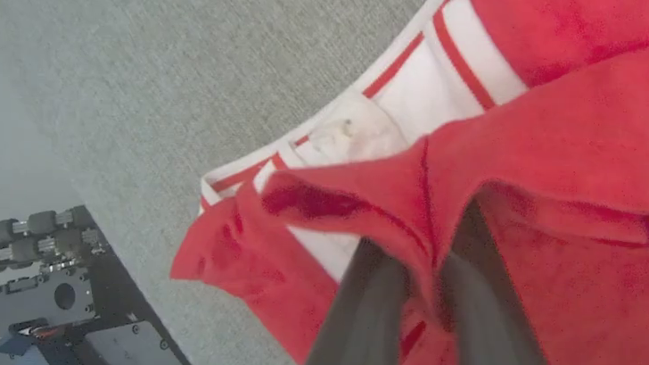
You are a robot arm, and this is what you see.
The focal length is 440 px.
deeper object, the garment located at column 596, row 45 vs pixel column 142, row 156: pixel column 142, row 156
depth to pixel column 536, row 25: 0.105m
estimated depth of pixel column 254, row 12: 0.155m
camera-to-pixel column 589, row 24 distance: 0.099m
depth reading for pixel column 605, row 340: 0.114m
camera-to-pixel column 390, row 127 distance: 0.134m
pixel column 400, row 53 distance from lens: 0.132m
